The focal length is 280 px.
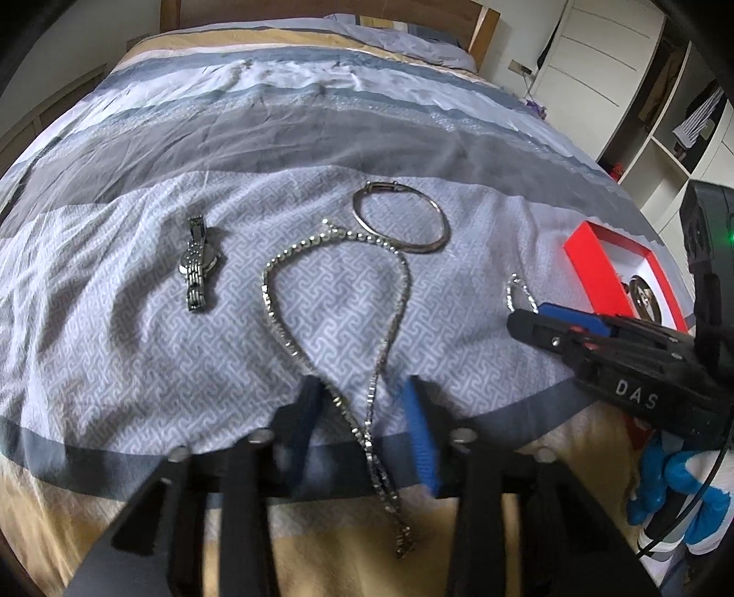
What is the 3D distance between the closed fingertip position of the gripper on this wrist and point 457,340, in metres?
0.051

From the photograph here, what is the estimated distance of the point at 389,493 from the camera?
0.093m

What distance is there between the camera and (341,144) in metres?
0.218

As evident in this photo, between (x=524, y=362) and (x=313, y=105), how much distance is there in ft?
1.101

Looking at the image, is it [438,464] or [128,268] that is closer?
[438,464]

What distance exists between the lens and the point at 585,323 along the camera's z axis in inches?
5.57

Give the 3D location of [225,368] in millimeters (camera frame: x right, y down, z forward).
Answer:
(-57, 25, 106)

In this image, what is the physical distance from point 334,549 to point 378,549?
17 millimetres

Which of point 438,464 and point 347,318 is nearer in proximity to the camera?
point 438,464

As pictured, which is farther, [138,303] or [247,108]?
[247,108]

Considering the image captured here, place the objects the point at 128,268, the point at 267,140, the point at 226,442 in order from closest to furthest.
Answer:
the point at 226,442, the point at 128,268, the point at 267,140

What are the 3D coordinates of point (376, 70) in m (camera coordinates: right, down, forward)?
(0.032, -0.574, 0.498)

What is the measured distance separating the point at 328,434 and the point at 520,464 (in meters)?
0.071

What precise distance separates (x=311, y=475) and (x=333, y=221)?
0.443 feet

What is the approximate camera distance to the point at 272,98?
10.48 inches

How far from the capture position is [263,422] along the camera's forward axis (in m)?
0.099

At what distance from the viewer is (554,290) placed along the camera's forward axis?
0.179 metres

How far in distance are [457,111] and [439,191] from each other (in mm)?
325

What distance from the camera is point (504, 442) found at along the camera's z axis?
11.1cm

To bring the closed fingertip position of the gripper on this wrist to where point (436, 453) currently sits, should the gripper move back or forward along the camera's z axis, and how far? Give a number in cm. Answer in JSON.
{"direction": "back", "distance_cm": 6.1}

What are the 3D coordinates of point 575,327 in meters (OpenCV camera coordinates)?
(0.109, 0.009, 0.115)

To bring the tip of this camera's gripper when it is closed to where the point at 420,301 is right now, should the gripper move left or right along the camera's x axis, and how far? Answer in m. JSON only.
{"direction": "right", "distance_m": 0.030}

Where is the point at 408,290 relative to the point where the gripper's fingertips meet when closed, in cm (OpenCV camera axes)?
(2.4, -4.5, 1.6)

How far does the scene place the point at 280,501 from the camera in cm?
8.5

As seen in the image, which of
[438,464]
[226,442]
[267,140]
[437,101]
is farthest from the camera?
[437,101]

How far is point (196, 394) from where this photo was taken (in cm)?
9.8

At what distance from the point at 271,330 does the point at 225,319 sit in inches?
0.89
